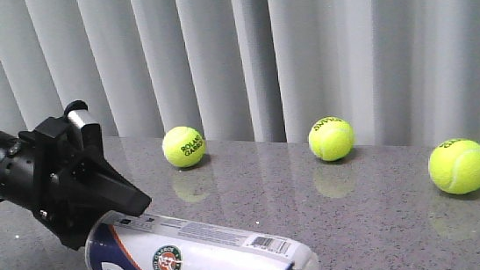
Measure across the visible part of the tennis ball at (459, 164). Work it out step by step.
Actual span ≈ 6.3 cm
Edge pixels: (459, 139), (459, 193)
Span in pixels = 193 - 139 = 54 px
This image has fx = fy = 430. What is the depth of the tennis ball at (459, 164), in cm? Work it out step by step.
Distance from the camera = focal length * actual span / span in pixels = 430 * 6.3 / 54 = 50.2 cm
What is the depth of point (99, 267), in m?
0.415
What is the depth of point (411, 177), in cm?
58.4
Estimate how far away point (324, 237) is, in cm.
48.5
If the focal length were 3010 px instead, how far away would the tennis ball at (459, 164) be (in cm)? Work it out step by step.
Distance from the camera = focal length * actual span / span in pixels = 3010 * 6.3 / 54 = 351.2 cm
